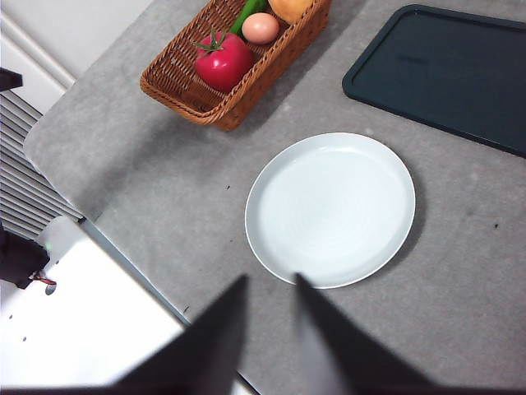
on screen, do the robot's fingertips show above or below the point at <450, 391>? above
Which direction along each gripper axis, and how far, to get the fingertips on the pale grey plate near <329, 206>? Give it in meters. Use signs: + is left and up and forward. (-0.066, -0.088, +0.277)
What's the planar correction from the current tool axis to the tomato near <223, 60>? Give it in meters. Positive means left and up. (+0.060, +0.062)
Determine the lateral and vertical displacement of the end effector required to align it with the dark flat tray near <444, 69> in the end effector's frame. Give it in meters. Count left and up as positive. (-0.206, +0.053)
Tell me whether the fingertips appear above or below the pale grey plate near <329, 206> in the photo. below
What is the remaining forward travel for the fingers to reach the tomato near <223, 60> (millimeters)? 419
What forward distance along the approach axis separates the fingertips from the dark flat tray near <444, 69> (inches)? 14.2
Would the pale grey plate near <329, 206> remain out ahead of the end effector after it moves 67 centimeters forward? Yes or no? no
